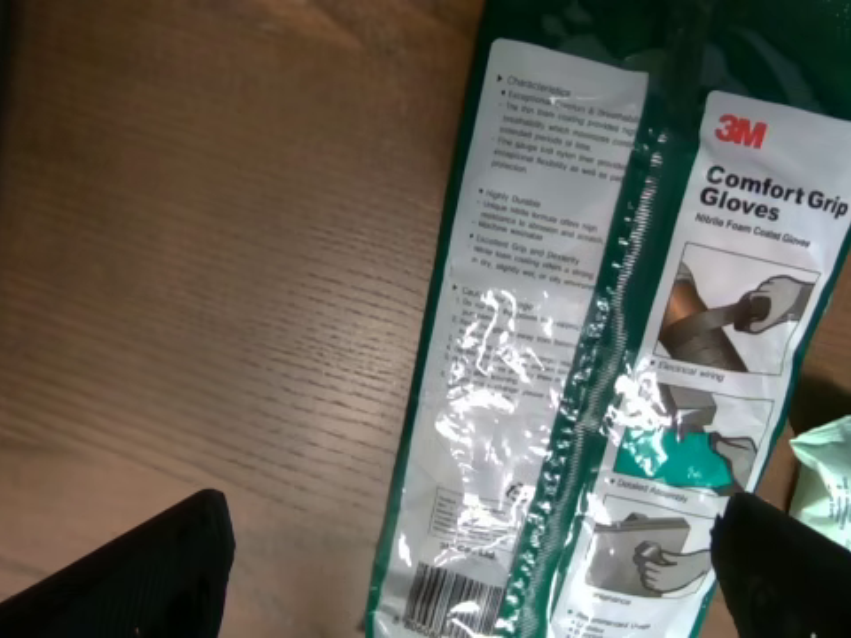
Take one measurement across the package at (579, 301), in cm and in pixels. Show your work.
Actual size ≈ 12.9 cm
Edges: (433, 273), (803, 345)
Apparent size = √((803 - 433)² + (345 - 273)²) = 377 px
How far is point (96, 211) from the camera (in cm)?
20.7
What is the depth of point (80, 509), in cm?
24.3
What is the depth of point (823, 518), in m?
0.20
